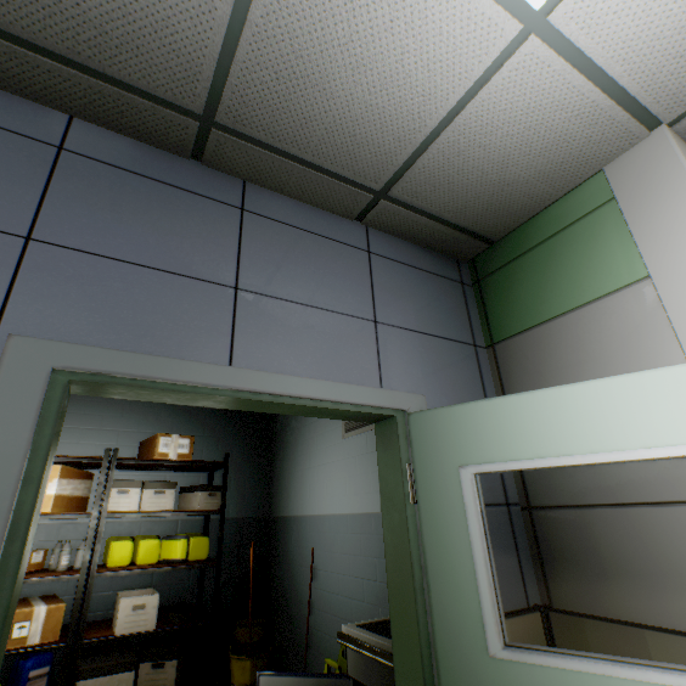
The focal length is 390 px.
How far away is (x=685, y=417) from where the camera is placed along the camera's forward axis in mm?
1404

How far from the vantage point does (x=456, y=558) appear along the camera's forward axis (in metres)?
1.66

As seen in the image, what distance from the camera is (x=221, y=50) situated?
152cm

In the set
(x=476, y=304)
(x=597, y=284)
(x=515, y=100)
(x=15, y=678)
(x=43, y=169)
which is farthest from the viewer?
(x=15, y=678)

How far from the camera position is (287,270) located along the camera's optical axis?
2.04 meters

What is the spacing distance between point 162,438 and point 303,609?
230cm

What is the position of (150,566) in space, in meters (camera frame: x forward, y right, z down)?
(3.70, -1.86, 2.15)

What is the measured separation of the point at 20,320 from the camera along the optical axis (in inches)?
52.3

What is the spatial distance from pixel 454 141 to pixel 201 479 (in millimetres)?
4645

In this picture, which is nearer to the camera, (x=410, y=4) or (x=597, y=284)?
(x=410, y=4)

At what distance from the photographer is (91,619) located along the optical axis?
3880 millimetres

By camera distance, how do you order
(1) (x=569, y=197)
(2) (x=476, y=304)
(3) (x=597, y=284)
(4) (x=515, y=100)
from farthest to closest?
(2) (x=476, y=304)
(1) (x=569, y=197)
(3) (x=597, y=284)
(4) (x=515, y=100)

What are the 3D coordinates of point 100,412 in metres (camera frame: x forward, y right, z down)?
(4.56, -2.91, 0.84)

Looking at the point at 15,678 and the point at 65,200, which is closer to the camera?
the point at 65,200

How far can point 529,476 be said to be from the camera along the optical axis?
228cm

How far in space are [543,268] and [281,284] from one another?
1.61 m

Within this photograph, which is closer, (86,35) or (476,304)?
(86,35)

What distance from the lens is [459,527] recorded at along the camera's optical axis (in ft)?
5.54

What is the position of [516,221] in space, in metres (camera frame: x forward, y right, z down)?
(2.56, 1.12, -0.79)

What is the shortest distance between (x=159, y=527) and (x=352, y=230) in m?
4.13

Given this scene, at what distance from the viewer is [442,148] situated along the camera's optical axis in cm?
201

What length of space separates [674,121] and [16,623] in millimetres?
5561

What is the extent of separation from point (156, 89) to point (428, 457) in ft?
6.70
